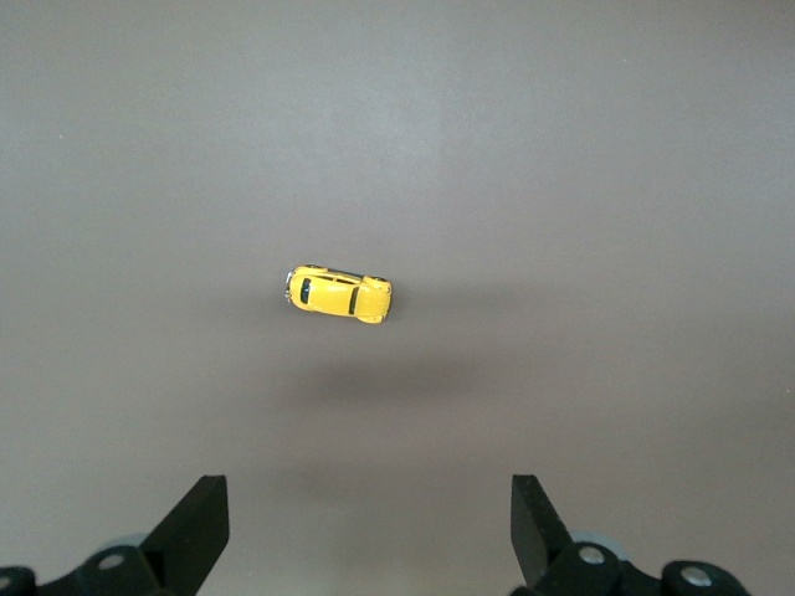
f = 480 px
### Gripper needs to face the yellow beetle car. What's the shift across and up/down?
Left by 6.5 centimetres, then up by 4.6 centimetres

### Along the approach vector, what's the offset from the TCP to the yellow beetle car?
Around 32.6 centimetres

